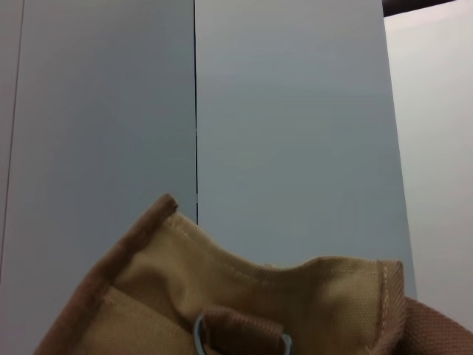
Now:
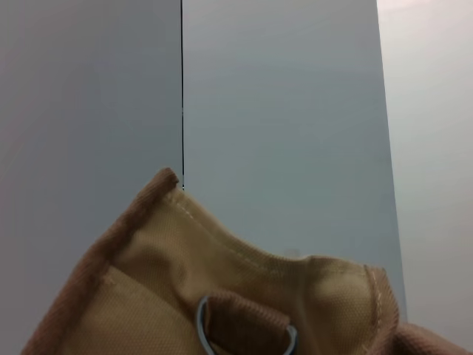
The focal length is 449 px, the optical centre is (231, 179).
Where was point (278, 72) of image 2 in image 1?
[288, 93]
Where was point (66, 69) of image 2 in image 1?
[86, 99]
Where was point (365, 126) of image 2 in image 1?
[375, 142]
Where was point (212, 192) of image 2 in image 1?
[227, 212]
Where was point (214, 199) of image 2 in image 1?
[229, 218]
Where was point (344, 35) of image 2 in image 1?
[351, 56]
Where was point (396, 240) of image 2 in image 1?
[411, 255]
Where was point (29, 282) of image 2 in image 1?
[55, 303]
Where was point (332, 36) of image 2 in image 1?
[340, 57]
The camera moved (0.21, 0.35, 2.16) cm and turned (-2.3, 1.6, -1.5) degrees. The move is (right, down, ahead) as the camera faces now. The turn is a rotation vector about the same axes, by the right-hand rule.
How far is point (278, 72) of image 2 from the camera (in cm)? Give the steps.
In image 1: (288, 93)
Lens distortion: small
Without the rotation = (288, 93) rotated by (2.3, -1.6, 1.5) degrees = (278, 76)
Disparity in y = 76 − 72 = 4 px, too small to triangulate
Depth by eye ≈ 89.8 cm
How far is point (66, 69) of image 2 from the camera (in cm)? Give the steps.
In image 1: (86, 99)
Lens distortion: small
Without the rotation = (86, 99) rotated by (2.3, -1.6, 1.5) degrees = (73, 75)
Disparity in x = 73 − 66 = 7 px, too small to triangulate
Depth by eye ≈ 61.3 cm
